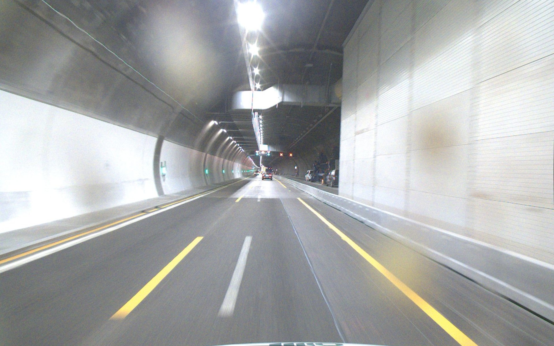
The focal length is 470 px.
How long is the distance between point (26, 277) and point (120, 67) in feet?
32.9

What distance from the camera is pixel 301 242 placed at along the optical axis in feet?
32.6

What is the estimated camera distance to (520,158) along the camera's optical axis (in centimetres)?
717

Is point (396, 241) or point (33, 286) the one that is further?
point (396, 241)

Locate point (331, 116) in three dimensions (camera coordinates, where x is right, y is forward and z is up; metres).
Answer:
(5.22, 48.83, 5.34)

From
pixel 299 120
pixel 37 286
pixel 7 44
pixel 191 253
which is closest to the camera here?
pixel 37 286

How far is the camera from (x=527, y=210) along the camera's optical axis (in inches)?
273

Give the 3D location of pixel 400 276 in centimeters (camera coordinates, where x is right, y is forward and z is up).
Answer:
(175, 685, -149)

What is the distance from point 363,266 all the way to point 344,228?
504cm

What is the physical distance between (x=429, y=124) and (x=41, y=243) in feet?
29.4

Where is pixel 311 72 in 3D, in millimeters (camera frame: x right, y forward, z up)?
(2060, 32429, 6506)

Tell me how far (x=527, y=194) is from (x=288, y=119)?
56173mm

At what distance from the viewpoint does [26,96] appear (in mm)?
11131

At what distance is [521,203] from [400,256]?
229 cm

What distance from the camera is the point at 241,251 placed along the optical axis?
8.85 meters

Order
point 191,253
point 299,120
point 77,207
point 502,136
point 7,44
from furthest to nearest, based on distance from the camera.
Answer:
point 299,120
point 77,207
point 7,44
point 191,253
point 502,136

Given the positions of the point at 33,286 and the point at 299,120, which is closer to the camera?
the point at 33,286

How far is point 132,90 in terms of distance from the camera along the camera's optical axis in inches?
696

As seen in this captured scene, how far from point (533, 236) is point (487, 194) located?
152 centimetres

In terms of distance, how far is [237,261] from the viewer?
781cm

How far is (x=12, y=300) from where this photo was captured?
555 centimetres

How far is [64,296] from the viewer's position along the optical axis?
5.75m

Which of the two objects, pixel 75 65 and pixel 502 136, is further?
pixel 75 65
